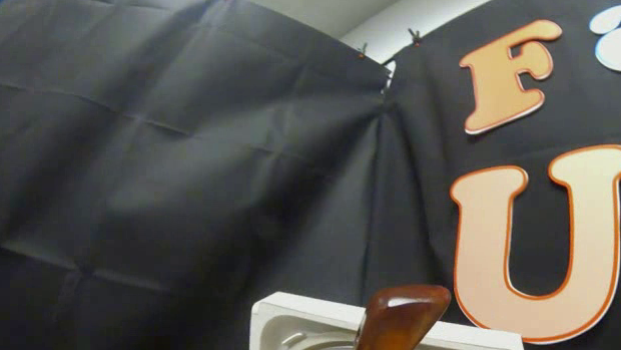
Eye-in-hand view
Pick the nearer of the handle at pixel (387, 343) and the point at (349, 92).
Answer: The handle at pixel (387, 343)
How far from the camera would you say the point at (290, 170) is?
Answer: Approx. 0.876 m
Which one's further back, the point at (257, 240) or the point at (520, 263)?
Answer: The point at (257, 240)
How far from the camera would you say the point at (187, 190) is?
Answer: Approx. 0.776 m
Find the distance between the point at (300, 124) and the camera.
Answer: Approx. 0.908 m
